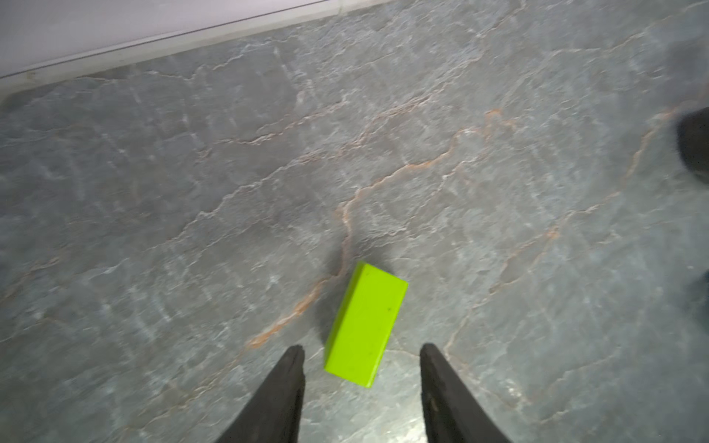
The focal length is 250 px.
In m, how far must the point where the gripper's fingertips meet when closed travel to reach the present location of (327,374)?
0.09

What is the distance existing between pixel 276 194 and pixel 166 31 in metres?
0.13

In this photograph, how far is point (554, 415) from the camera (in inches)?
7.25

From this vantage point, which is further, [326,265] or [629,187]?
[629,187]

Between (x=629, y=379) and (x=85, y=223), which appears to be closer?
(x=85, y=223)

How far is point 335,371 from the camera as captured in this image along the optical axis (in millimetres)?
140

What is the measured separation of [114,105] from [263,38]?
10.7cm

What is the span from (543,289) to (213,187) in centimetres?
25.2

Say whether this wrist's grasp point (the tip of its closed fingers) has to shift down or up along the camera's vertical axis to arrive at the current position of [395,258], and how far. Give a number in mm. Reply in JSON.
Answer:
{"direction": "up", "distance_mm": 23}

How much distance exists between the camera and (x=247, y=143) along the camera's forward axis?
0.566 ft

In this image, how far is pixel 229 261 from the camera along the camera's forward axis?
0.17 m

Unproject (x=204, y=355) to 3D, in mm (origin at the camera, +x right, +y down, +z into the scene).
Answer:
(-97, 82, 158)

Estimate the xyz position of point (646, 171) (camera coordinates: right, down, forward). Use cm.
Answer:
(24.9, -3.8, 21.3)

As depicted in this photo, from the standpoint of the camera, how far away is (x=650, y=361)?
198mm

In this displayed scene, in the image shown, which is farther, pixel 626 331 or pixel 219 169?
pixel 626 331

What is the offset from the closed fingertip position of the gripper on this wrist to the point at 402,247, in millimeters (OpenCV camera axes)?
(33, -31, 85)

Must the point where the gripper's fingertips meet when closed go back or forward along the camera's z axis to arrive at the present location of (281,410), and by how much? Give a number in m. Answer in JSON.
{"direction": "back", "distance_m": 0.028}

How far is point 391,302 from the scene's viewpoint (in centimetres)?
14.7

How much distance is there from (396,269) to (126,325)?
0.576ft

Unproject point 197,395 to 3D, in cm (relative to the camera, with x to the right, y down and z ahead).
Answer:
(-10.1, 10.4, 15.6)

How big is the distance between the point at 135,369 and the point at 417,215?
205 mm

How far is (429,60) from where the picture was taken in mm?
195

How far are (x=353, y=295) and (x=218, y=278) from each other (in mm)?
91

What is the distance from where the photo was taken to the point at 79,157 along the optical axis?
159 mm

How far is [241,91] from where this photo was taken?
17.5cm
